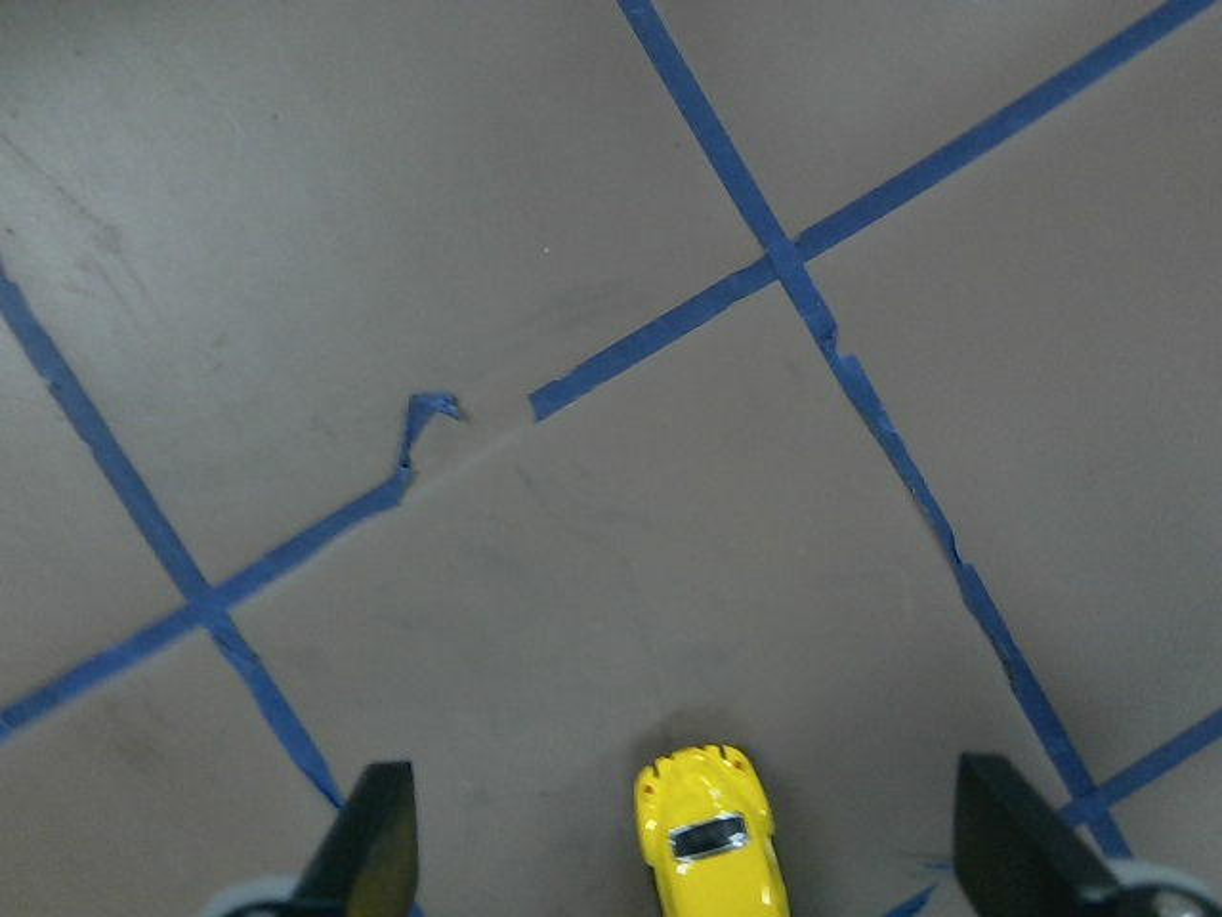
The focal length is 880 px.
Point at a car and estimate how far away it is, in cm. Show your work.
Location: (707, 826)
Endpoints: (642, 848), (774, 825)
Size in the image = √((774 - 642)² + (848 - 825)²) = 134 px
Physical size ≈ 4.6 cm
Distance from the camera = focal length · physical size / size in the image = 880 · 4.6 / 134 = 30.2 cm
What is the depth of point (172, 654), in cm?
31.8
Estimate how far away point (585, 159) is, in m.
0.312
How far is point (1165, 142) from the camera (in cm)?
31.8
